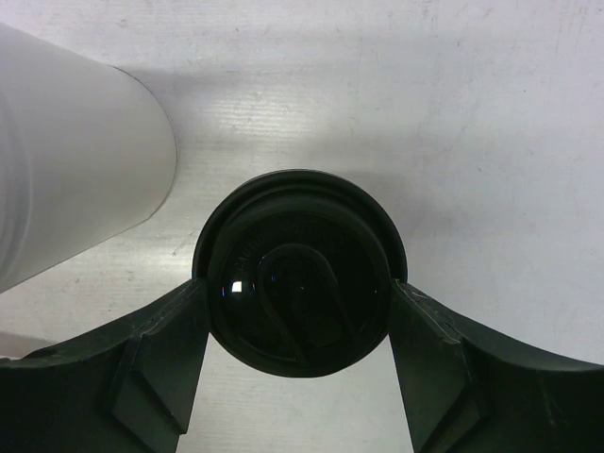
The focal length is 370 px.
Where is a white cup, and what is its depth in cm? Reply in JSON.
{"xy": [89, 146], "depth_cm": 13.8}
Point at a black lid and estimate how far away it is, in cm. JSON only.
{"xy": [298, 254], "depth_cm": 14.2}
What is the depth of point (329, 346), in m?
0.148
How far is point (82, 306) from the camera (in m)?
0.254
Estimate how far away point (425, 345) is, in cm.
10.2
